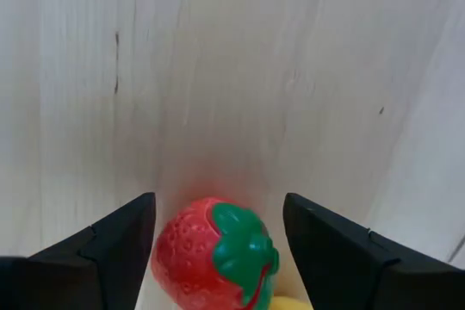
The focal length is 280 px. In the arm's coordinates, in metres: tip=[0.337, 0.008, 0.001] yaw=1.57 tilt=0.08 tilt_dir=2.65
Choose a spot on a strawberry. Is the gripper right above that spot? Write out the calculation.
Strawberry: pixel (214, 259)
Spot straight below the gripper: (219, 206)
Gap right in the picture ~ -0.004 m
Gap up in the picture ~ -0.008 m
Picture right, in the arm's axes = (cos(yaw), sin(yaw)) = (cos(1.57), sin(1.57)) = (0.001, 1.000)
Picture up, in the arm's axes = (-sin(yaw), cos(yaw)) = (-1.000, 0.001)
Move = gap right * picture right + gap up * picture up = -0.004 * (0.001, 1.000) + (-0.008) * (-1.000, 0.001) = (0.008, -0.004) m
New position = tip + move = (0.337, 0.008) + (0.008, -0.004) = (0.345, 0.004) m
Distance to move = sqrt(0.008**2 + (-0.004)**2) = 0.009 m
Lined up (within 0.02 m)? 0.009 < 0.02, so yes
